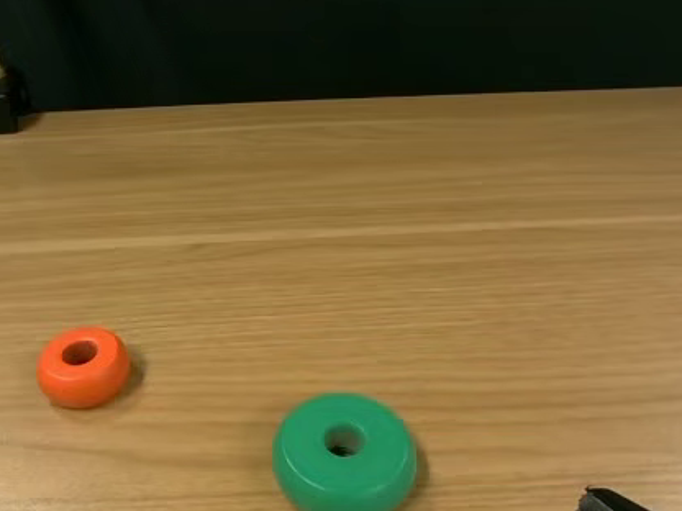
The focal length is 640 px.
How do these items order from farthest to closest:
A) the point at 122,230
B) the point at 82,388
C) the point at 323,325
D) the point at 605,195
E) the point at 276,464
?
the point at 605,195 > the point at 122,230 > the point at 323,325 > the point at 82,388 > the point at 276,464

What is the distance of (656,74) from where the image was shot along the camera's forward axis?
2.399 ft

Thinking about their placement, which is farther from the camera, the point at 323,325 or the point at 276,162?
the point at 276,162

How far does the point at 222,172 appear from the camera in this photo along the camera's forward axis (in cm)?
48.8

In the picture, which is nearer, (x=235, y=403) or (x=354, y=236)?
(x=235, y=403)

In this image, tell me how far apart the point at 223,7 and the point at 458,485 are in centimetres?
55.8

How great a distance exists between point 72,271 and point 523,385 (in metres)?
0.27

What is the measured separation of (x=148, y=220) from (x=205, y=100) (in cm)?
32.3

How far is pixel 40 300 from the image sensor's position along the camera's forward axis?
1.155 feet

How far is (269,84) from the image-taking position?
707mm

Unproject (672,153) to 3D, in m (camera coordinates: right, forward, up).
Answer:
(0.258, 0.535, 0.079)

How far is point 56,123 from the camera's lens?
22.07 inches

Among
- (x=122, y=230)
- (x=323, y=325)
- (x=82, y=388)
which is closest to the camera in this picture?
(x=82, y=388)

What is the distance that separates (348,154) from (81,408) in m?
0.30

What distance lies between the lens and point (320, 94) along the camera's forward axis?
2.351 ft

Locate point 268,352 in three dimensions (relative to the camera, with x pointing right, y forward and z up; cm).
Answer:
(-3.8, 32.6, -5.1)

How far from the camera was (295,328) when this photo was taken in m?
0.34

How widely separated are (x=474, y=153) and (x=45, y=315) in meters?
0.35

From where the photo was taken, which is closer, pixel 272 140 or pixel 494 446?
pixel 494 446

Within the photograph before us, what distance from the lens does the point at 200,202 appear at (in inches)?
17.67

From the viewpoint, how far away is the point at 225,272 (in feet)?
1.25

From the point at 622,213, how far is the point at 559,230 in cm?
5.3

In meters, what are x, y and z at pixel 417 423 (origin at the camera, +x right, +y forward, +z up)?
(0.034, 0.292, -0.077)
